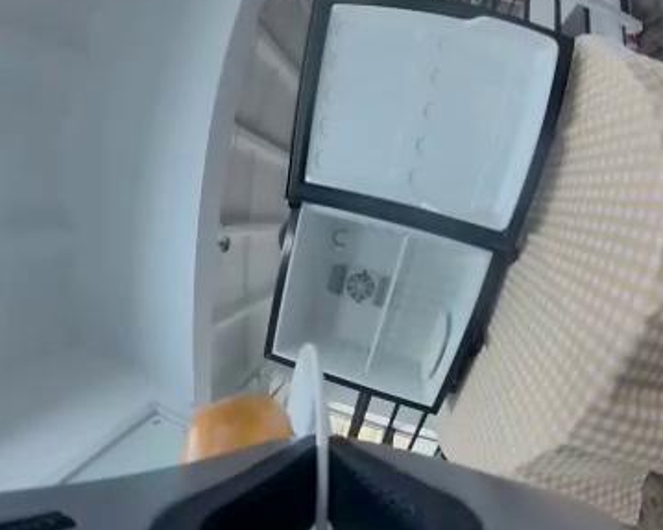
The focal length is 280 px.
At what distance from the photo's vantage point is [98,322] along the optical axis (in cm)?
185.9

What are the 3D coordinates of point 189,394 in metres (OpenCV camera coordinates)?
(-1.078, 0.961, 1.827)

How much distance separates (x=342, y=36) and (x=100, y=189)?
2.069m

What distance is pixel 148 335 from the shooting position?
71.06 inches

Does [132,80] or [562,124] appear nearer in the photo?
[562,124]

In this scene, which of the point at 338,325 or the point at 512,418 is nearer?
the point at 512,418

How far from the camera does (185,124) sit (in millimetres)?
1492

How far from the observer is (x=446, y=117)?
1.419 ft

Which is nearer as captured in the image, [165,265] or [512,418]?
[512,418]

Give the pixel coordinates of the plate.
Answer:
(311,418)

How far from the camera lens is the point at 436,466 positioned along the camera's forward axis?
74 mm

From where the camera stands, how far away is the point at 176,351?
1.781 meters

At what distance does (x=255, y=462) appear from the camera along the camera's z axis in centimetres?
7.5

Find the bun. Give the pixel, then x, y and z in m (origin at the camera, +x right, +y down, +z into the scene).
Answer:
(235,425), at (-0.044, 0.072, 0.110)

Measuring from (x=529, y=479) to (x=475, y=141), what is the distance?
21.06 inches

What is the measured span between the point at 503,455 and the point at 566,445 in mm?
131

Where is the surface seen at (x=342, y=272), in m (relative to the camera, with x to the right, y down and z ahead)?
(0.032, 0.021, 0.811)

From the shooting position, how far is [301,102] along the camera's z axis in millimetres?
492

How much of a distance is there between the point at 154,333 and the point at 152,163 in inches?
46.56
